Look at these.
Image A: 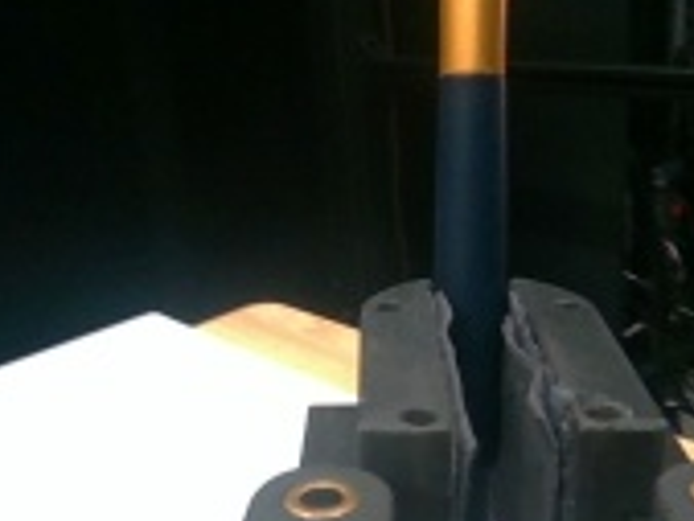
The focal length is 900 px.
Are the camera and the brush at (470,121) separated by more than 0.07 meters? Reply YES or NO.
YES
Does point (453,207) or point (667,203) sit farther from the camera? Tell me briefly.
Point (667,203), I'd say.
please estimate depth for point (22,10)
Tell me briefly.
1.15 meters from the camera.
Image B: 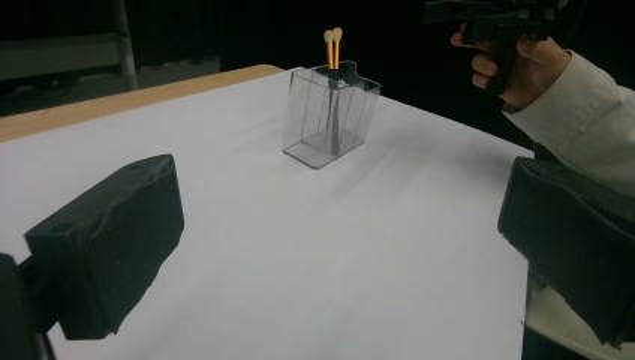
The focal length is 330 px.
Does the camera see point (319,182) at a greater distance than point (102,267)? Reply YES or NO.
YES
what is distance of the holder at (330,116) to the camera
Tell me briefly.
0.36 meters or so.
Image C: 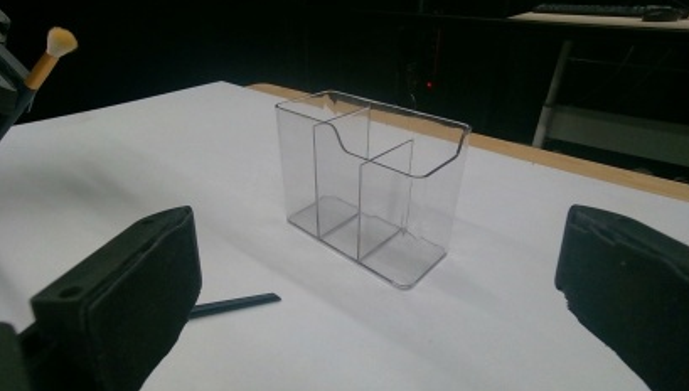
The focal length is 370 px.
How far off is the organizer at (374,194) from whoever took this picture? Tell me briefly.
I'd estimate 0.23 meters.
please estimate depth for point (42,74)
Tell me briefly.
Close to 0.22 meters.
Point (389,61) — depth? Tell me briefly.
The depth is 1.59 meters.
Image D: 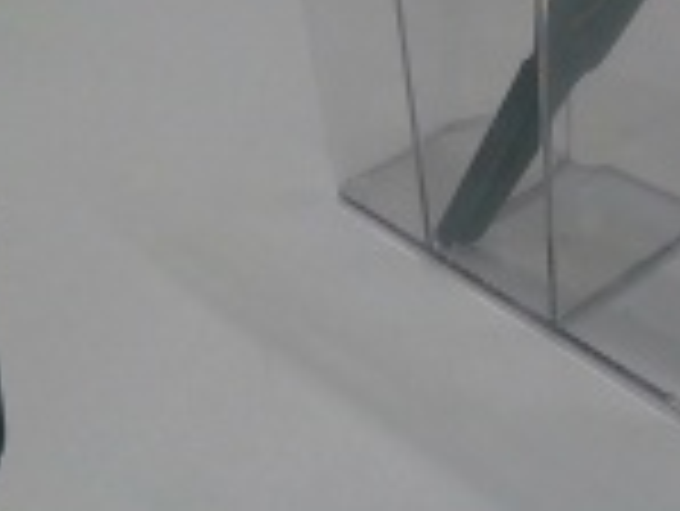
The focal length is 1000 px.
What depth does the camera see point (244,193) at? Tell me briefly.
Its depth is about 0.28 meters.
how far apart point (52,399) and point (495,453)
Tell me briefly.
roughly 0.10 meters
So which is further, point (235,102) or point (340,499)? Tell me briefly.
That would be point (235,102).
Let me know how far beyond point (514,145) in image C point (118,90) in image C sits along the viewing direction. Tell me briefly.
It's 0.56 meters farther away.
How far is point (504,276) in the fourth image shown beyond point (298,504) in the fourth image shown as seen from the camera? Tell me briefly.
Depth difference is 0.03 meters.
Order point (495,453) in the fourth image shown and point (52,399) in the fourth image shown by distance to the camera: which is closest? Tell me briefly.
Point (495,453) in the fourth image shown, I think.
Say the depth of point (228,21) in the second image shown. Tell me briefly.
About 1.49 meters from the camera.
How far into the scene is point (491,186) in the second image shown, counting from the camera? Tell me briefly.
Close to 0.44 meters.
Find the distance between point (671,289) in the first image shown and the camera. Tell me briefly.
It's roughly 1.82 meters from the lens.
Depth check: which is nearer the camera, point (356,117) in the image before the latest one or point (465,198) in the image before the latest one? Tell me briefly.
Should be point (356,117) in the image before the latest one.
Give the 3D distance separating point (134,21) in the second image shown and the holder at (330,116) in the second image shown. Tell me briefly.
About 2.38 meters apart.
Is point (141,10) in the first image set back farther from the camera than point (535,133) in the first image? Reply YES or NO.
NO
